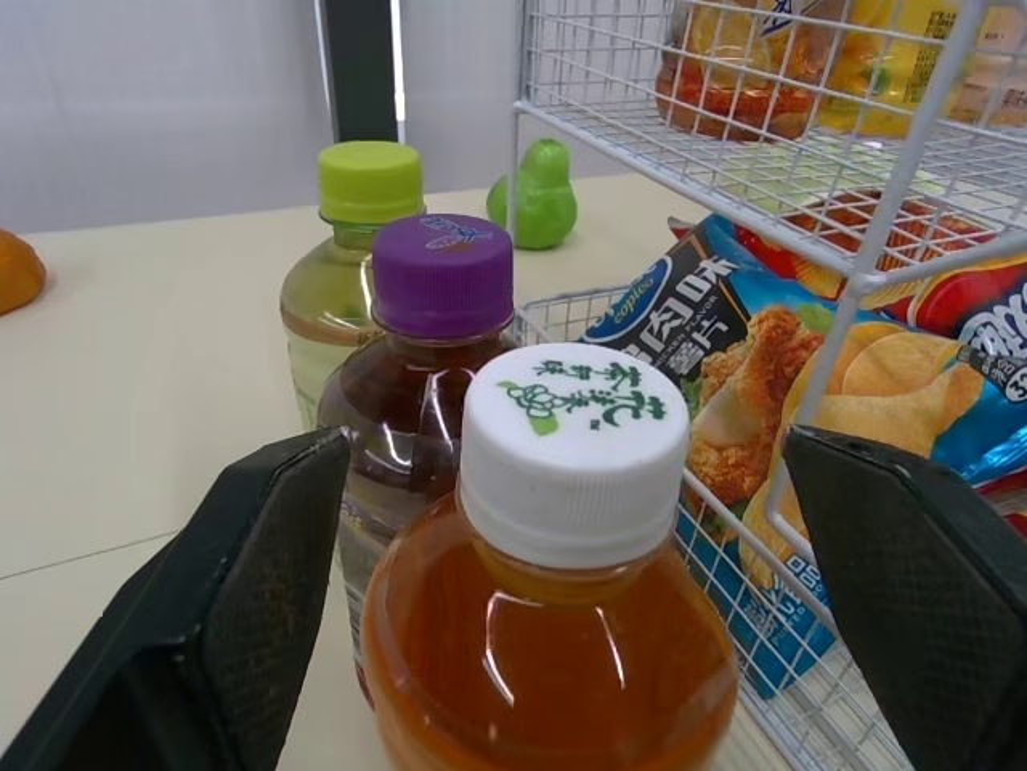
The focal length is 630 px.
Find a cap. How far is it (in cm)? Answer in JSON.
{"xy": [575, 429], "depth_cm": 8.0}
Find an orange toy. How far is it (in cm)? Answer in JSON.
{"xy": [23, 273], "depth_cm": 41.6}
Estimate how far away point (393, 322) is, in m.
0.14
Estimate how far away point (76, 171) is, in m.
0.63
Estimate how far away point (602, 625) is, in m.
0.09
